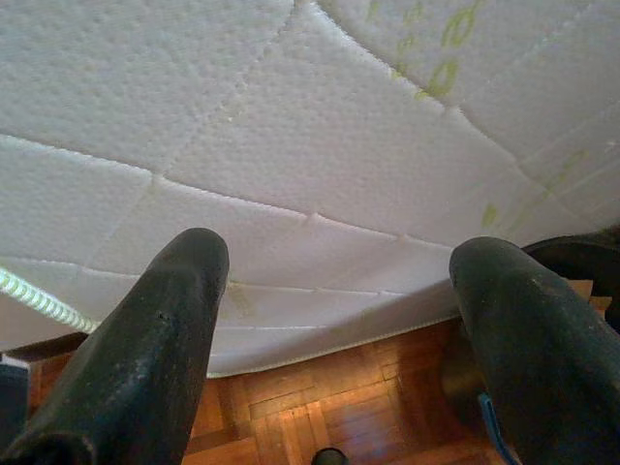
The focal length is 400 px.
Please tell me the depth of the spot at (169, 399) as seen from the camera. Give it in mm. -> 63
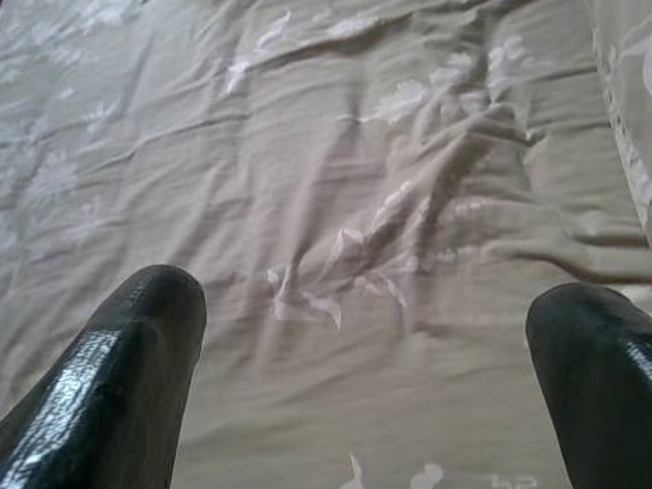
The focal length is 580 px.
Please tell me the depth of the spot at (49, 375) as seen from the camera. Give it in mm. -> 66
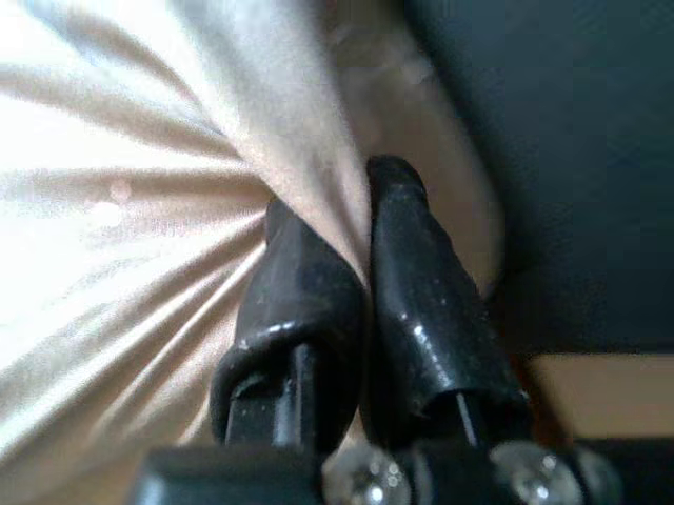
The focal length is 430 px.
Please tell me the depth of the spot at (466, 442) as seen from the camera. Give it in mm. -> 64
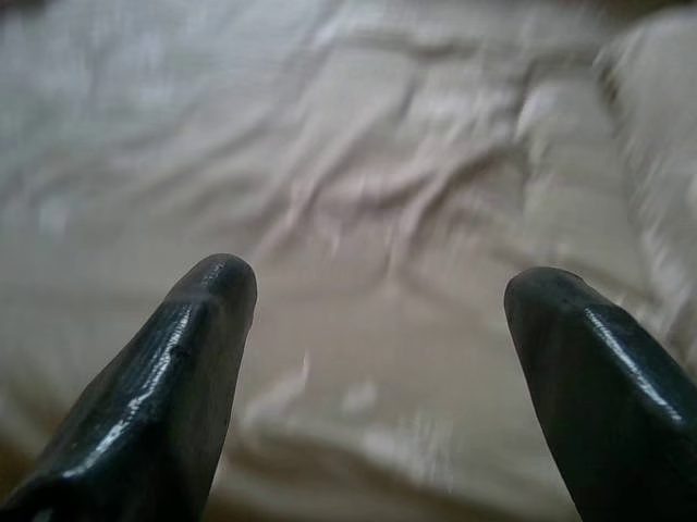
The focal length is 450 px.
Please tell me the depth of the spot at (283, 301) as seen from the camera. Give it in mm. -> 387
